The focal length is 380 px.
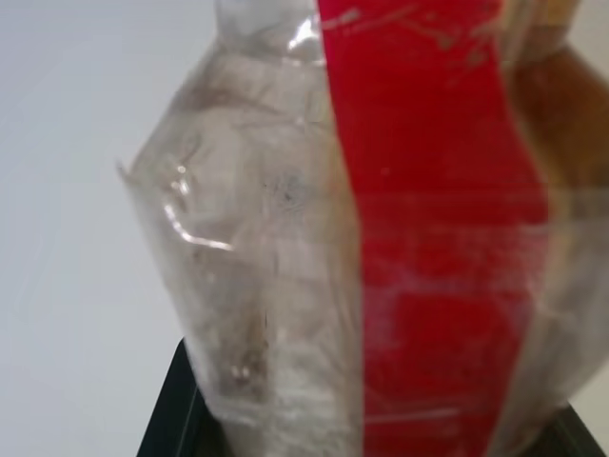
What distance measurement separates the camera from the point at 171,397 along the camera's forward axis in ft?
0.21

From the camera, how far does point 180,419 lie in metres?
0.06

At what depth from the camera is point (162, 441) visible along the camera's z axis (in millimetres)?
59

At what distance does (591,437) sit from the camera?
2.60 inches

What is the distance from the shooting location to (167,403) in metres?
0.06
